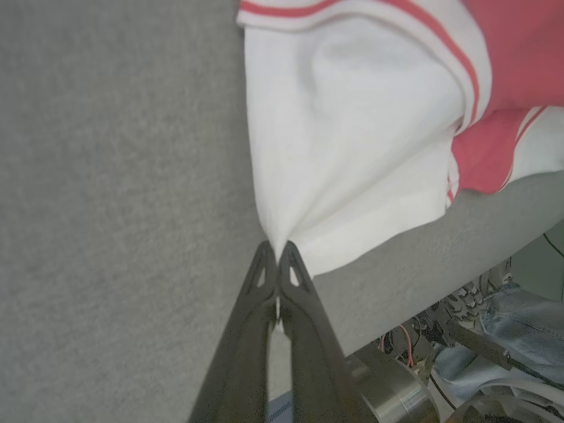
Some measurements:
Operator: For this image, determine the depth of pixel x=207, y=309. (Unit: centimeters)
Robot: Roughly 13.0 cm.
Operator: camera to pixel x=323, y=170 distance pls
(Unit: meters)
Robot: It's roughly 0.114 m from the lens.
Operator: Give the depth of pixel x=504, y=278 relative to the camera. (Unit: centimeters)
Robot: Maybe 92.9 cm.
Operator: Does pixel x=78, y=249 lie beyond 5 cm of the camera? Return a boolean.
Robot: true
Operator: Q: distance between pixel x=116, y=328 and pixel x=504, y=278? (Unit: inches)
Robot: It's about 45.6 in.
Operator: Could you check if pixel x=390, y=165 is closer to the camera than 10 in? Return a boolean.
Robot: true
